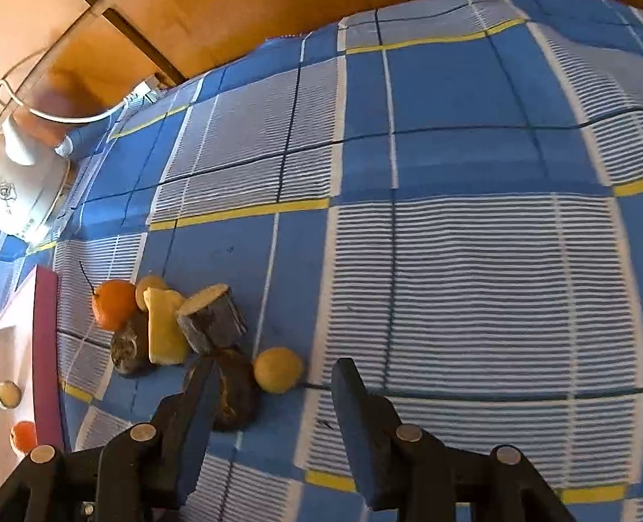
Point <267, 119> and the pale fruit at <7, 394> are 405 mm apart.
Along the camera's viewing axis, the pale fruit at <7, 394> is 245 mm out.
The camera is separated from point <528, 357> by 135 mm.
